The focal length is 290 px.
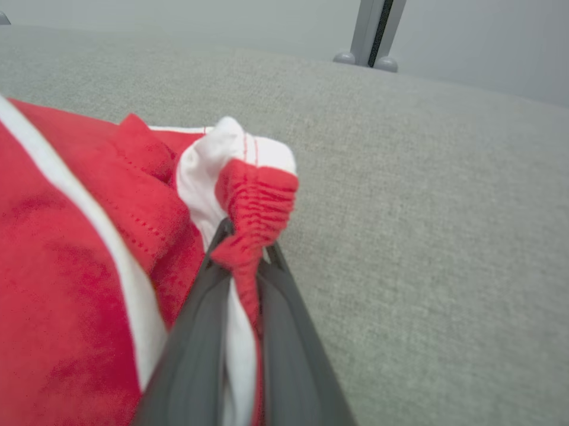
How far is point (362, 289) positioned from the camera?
12.7 cm

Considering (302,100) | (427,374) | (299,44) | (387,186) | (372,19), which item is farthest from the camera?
(299,44)

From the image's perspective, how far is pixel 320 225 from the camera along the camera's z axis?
5.70 inches

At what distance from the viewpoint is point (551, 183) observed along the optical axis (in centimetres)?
17.7

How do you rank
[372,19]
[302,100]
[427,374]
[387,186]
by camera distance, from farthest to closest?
[372,19] > [302,100] > [387,186] > [427,374]

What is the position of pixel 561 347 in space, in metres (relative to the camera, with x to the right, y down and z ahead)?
(0.106, 0.052, 0.120)

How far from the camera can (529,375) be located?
0.113 m

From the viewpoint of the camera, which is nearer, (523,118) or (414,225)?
(414,225)

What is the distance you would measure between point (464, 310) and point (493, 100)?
0.632 feet

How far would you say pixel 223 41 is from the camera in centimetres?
55.6

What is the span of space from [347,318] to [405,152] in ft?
0.363

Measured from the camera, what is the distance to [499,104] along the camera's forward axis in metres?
0.237

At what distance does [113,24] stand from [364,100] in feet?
2.238

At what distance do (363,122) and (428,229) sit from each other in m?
0.088

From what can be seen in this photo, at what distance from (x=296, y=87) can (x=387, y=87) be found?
73mm

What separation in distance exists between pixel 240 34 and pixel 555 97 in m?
0.528

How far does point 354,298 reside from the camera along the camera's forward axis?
0.409ft

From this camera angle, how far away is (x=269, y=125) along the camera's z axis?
190mm

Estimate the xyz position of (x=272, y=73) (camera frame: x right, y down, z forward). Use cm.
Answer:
(-1.1, -11.7, 24.1)

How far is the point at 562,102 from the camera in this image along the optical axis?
48.1cm

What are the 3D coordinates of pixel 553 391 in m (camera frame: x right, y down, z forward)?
(0.096, 0.064, 0.111)

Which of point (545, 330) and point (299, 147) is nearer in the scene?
point (545, 330)
